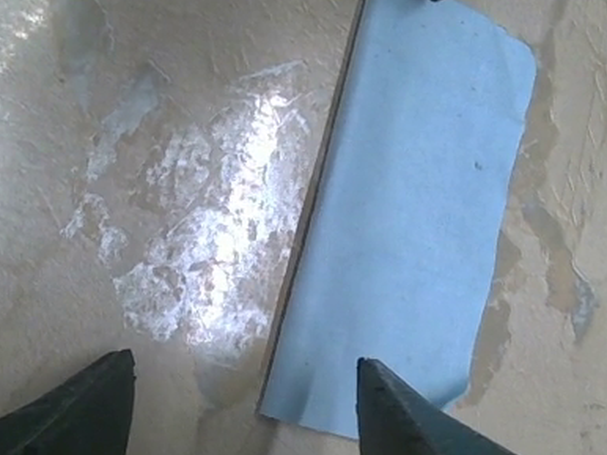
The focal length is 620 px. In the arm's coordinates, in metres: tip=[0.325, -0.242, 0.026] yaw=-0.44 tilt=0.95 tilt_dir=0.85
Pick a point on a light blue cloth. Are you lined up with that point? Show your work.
Light blue cloth: at (390, 285)
Where the gripper would land, going straight down: (223, 365)
Error right in the picture ≈ 0.052 m
Error up in the picture ≈ 0.022 m
Picture right, in the arm's axes = (cos(yaw), sin(yaw)) = (cos(-0.44), sin(-0.44)) = (0.905, -0.426)
Picture up, in the arm's axes = (-sin(yaw), cos(yaw)) = (0.426, 0.905)
Move = error right × picture right + error up × picture up = 0.052 × (0.905, -0.426) + 0.022 × (0.426, 0.905) = (0.056, -0.002) m
New position = tip + move = (0.325, -0.242) + (0.056, -0.002) = (0.381, -0.244) m
Length of the move = √(0.056² + (-0.002)²) = 0.056 m
Lined up (within 0.02 m)? 0.056 ≥ 0.02, so no
